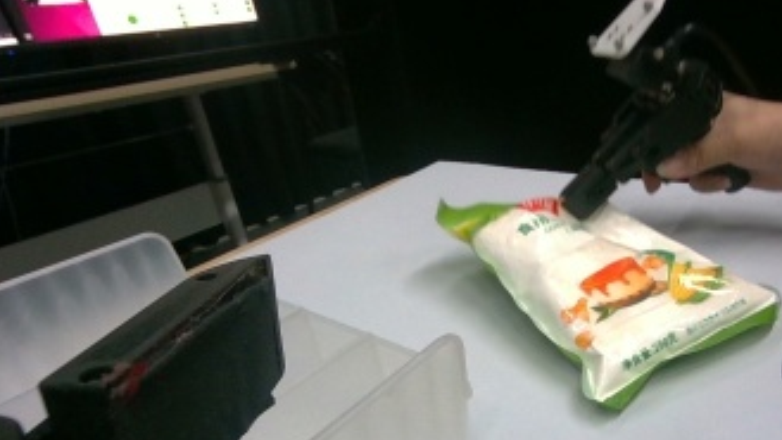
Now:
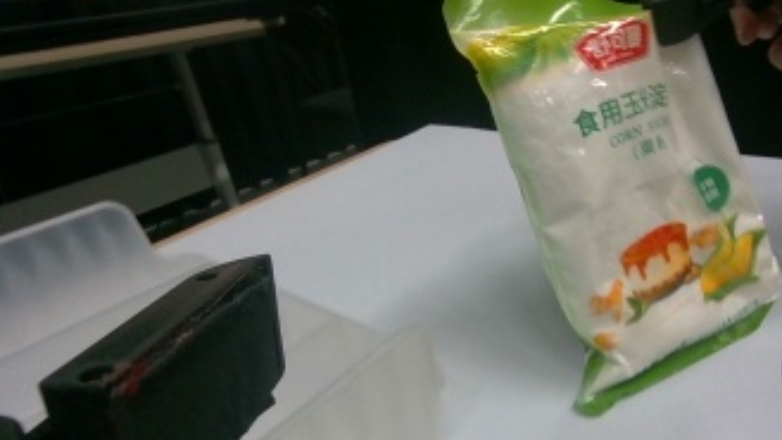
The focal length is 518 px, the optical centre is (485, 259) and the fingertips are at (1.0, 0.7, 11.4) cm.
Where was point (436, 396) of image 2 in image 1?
[463, 405]
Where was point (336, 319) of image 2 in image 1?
[365, 339]
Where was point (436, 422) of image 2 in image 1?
[464, 429]
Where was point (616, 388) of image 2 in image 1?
[622, 394]
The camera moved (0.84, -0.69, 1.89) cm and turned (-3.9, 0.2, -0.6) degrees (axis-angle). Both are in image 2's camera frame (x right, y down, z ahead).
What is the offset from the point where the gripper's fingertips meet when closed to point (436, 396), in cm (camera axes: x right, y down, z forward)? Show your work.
Match in image 1: (463, 405)
Lens distortion: small
Without the rotation = (463, 405) rotated by (3.9, -0.2, 0.6) degrees = (460, 367)
Parallax in y = 367 - 396 = -29 px
Pixels from centre = 367 - 259 = 108 px
Depth = (focal length * move down - pixels from centre * move ahead) / parallax = (518 * (-0.69) - 108 * 1.89) / (-29) = (-357.42 - 204.12) / (-29) = -561.54 / (-29) = 19.4 cm
Right of the camera = (x - centre x) * depth / focal length = (436 - 485) * 19.4 / 518 = -1.8 cm
Down from the camera = (y - centre y) * depth / focal length = (396 - 259) * 19.4 / 518 = 5.1 cm
From the fingertips = (right, down, depth) - fingertips = (-1.8, 5.1, 19.4) - (1.0, 0.7, 11.4) = (-2.8, 4.4, 8.0) cm
Between the fingers? no
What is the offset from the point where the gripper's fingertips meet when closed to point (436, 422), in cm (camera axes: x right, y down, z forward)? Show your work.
Match in image 1: (464, 429)
Lens distortion: small
Without the rotation = (464, 429) rotated by (3.9, -0.2, 0.6) degrees = (461, 391)
Parallax in y = 391 - 422 = -31 px
Pixels from centre = 391 - 259 = 132 px
Depth = (focal length * move down - pixels from centre * move ahead) / parallax = (518 * (-0.69) - 132 * 1.89) / (-31) = (-357.42 - 249.48) / (-31) = -606.9 / (-31) = 19.6 cm
Right of the camera = (x - centre x) * depth / focal length = (436 - 485) * 19.6 / 518 = -1.9 cm
Down from the camera = (y - centre y) * depth / focal length = (422 - 259) * 19.6 / 518 = 6.2 cm
From the fingertips = (right, down, depth) - fingertips = (-1.9, 6.2, 19.6) - (1.0, 0.7, 11.4) = (-2.9, 5.5, 8.2) cm
Between the fingers? no
